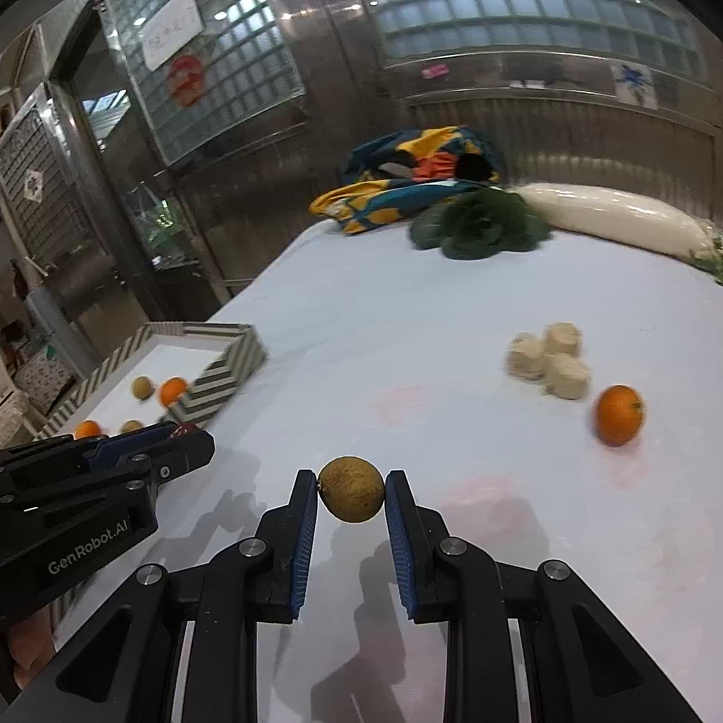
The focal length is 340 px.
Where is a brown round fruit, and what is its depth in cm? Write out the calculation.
Position in the image: (351, 488)
Edges: (345, 456), (358, 522)
Size in pixels = sqrt((358 - 345)**2 + (522 - 456)**2) = 67 px
Real size ~ 2.4 cm
Distance from the camera = focal length * real size / size in pixels = 340 * 2.4 / 67 = 12.2 cm
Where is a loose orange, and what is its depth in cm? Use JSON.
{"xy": [618, 415], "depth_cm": 14.0}
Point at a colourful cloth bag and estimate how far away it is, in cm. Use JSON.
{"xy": [414, 167], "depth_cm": 49.4}
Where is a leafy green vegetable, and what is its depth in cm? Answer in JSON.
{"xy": [478, 228], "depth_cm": 35.1}
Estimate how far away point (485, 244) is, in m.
0.345
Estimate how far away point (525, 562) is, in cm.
13.0
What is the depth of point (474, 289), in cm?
29.8
